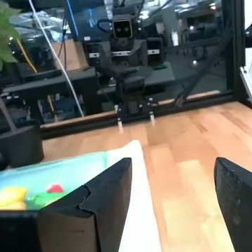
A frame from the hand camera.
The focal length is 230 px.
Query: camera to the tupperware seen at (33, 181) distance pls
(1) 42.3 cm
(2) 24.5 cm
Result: (1)
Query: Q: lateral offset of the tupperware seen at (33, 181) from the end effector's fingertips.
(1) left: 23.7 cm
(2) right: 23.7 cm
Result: (1)
